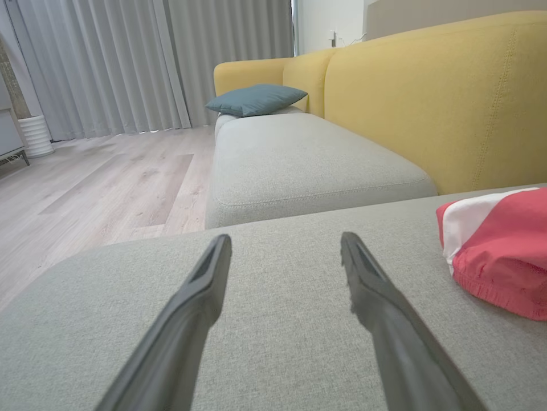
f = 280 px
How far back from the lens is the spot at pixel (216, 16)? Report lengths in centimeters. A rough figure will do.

It's 318 centimeters away.

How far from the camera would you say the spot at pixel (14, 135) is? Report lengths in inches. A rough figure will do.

Around 93 inches.

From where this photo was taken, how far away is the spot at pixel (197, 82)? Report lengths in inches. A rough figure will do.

Somewhere near 135 inches.

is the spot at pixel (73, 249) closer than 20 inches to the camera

no

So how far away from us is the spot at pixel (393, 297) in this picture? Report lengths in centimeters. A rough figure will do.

Roughly 7 centimeters.

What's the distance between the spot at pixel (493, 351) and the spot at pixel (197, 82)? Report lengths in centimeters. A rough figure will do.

~376 centimeters

